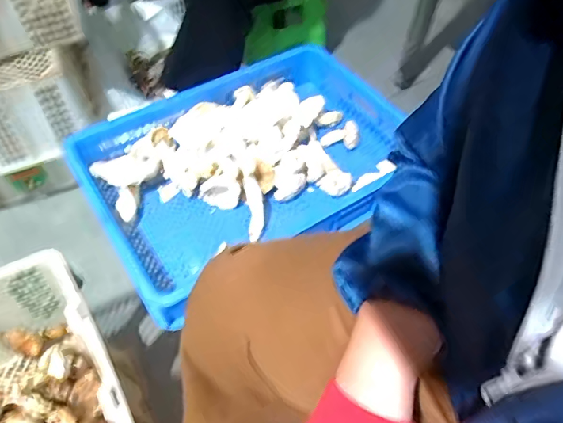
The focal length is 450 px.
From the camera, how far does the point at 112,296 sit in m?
0.981

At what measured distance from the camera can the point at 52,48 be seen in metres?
0.873

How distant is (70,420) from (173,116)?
0.585 meters

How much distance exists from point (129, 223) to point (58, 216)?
33.2cm

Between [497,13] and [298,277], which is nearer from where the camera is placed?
[497,13]

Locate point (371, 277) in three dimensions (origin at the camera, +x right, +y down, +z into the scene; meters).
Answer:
(0.070, 0.051, 0.351)

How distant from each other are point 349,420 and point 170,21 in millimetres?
1277

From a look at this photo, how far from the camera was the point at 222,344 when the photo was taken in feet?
1.349

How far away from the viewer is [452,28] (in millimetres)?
1478

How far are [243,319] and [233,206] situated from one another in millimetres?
463

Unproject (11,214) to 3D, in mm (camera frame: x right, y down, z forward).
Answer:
(-620, 6, 1025)

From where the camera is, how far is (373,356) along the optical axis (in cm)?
30.0

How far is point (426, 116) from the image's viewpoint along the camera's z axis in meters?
0.370

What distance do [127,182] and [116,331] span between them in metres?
0.300

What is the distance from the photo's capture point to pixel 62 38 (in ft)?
2.878

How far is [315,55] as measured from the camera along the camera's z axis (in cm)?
102.9

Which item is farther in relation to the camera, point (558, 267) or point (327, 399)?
point (327, 399)

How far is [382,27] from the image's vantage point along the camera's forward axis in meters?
1.665

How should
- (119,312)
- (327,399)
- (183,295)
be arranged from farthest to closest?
(119,312), (183,295), (327,399)

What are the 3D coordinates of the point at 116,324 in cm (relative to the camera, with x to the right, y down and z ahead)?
(-33.1, 22.7, 89.7)

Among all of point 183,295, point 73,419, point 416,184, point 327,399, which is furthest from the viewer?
point 183,295

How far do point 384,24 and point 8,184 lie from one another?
1347mm

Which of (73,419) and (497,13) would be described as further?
(73,419)
